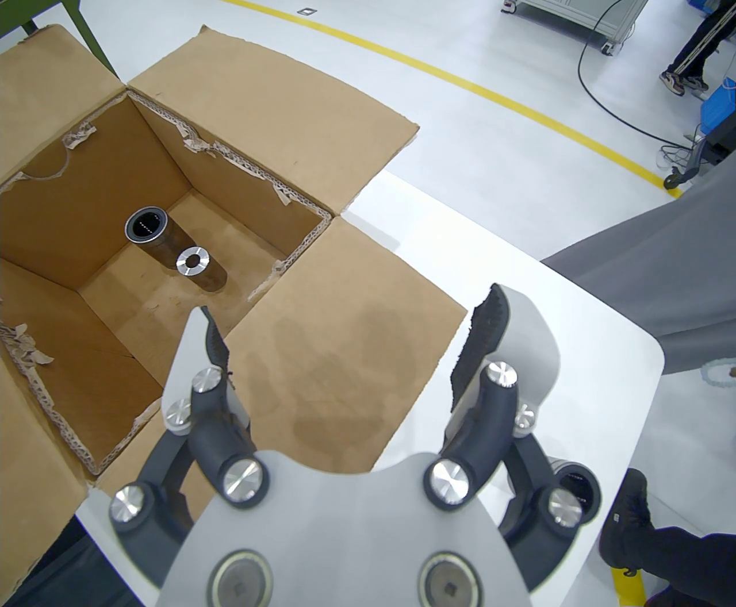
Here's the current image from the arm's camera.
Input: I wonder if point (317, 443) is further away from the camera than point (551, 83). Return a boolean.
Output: False
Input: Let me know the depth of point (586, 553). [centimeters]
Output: 24
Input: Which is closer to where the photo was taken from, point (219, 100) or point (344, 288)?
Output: point (344, 288)
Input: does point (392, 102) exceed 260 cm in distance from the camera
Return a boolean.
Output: False
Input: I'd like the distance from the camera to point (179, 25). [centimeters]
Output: 188
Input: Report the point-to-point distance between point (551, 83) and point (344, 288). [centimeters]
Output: 229
